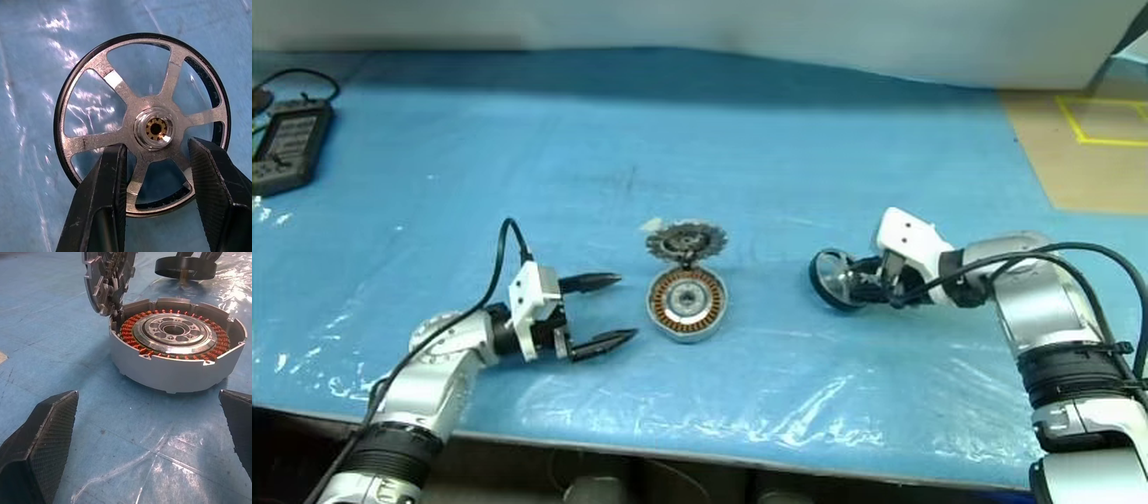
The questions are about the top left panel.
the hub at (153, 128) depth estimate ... 9.4 cm
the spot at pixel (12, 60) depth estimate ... 13.4 cm
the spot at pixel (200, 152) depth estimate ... 8.1 cm
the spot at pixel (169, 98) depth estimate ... 9.5 cm
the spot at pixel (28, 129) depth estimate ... 12.3 cm
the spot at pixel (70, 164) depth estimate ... 9.3 cm
